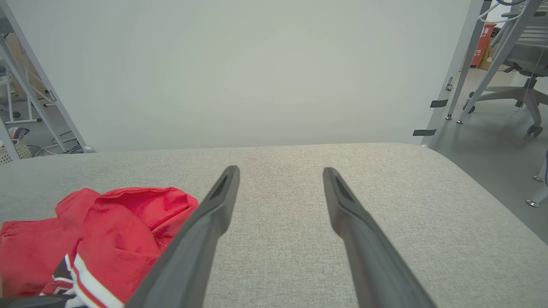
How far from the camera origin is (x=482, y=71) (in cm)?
239.7

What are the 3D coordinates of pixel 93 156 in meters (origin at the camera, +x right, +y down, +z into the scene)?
(-0.404, 0.008, 0.462)

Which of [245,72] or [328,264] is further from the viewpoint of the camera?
[245,72]

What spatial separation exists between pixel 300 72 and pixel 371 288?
57.3cm

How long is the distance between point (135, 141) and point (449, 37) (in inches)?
38.63

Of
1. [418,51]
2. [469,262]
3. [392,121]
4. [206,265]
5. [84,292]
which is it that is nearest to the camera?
[206,265]

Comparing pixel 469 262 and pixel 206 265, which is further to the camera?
pixel 469 262

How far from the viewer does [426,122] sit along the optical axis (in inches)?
24.88

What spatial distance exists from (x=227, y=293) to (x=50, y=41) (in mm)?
817

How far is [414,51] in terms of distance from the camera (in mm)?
526

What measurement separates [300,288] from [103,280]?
17.7 cm

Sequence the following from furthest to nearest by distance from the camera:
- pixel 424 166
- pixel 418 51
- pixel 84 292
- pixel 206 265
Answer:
pixel 418 51, pixel 424 166, pixel 84 292, pixel 206 265

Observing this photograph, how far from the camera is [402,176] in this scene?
0.356 metres

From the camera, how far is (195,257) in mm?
63

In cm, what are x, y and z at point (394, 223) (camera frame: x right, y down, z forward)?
(15.8, 9.3, 27.1)

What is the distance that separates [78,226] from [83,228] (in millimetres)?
20

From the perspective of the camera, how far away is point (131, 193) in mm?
272

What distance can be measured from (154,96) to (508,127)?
2.257m

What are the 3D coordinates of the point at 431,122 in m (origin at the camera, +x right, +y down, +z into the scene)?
(0.485, -0.093, 0.631)

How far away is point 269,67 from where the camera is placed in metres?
0.565

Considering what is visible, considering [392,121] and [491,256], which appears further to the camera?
[392,121]

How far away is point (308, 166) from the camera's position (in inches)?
15.12

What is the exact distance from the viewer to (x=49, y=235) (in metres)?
0.263
